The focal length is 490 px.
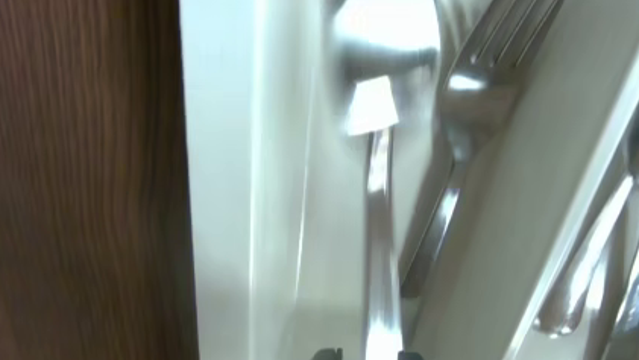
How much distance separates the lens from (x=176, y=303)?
10.02 inches

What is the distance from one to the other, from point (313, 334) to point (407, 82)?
0.465ft

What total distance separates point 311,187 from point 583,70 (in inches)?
4.43

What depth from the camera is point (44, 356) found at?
28.7cm

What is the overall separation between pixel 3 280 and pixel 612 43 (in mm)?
284

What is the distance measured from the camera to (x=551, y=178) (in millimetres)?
151

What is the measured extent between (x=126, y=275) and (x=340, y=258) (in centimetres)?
10.6

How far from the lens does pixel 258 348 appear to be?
0.671ft

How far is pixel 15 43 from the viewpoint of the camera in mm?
191

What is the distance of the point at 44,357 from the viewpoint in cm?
28.8

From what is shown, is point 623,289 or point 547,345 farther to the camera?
point 547,345

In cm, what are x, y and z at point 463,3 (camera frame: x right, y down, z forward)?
(4.8, -5.8, 16.0)

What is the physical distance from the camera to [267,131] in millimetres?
151

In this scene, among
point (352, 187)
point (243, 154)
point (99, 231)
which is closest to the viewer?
point (243, 154)

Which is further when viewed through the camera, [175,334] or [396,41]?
[175,334]

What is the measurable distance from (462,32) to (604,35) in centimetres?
4.8

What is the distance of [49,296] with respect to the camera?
261mm

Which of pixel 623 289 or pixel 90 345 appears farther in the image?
pixel 90 345

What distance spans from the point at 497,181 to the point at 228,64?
10.8 cm

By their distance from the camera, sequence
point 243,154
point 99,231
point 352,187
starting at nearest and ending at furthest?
point 243,154 → point 352,187 → point 99,231

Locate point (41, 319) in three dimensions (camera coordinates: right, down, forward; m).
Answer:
(-0.146, 0.074, 0.271)

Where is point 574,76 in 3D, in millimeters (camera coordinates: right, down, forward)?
(76, -31, 141)

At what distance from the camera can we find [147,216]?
227mm
